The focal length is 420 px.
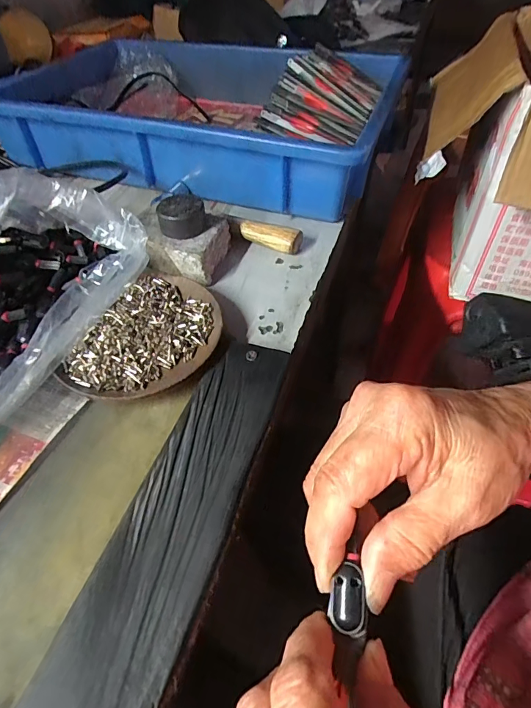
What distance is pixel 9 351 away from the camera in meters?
0.27

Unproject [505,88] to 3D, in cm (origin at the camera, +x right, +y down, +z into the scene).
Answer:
(20.9, -23.2, 36.2)

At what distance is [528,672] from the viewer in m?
0.24

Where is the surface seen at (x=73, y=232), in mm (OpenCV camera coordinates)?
(-153, -97, 324)

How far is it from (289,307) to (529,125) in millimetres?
260

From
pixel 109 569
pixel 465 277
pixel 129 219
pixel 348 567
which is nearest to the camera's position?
pixel 348 567

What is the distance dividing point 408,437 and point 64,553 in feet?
0.56

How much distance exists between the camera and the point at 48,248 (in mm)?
329

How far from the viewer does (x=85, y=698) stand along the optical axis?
165 millimetres

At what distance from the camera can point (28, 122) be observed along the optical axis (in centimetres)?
42.1

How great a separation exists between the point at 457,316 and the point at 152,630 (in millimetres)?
558

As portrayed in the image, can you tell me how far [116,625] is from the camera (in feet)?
0.59

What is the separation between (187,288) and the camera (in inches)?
12.37

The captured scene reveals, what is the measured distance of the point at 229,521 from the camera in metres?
0.21

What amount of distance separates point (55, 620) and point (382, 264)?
1.21m

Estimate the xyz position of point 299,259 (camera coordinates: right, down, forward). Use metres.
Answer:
(0.029, -0.083, 0.360)

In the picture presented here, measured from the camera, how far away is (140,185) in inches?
17.28

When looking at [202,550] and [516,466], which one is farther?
[202,550]

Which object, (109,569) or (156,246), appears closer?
(109,569)

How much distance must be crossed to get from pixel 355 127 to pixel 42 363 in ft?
1.25

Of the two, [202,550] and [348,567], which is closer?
[348,567]

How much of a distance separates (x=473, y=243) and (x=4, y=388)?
46.9cm

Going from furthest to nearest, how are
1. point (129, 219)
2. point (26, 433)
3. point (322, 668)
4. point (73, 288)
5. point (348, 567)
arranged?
point (129, 219)
point (73, 288)
point (26, 433)
point (348, 567)
point (322, 668)
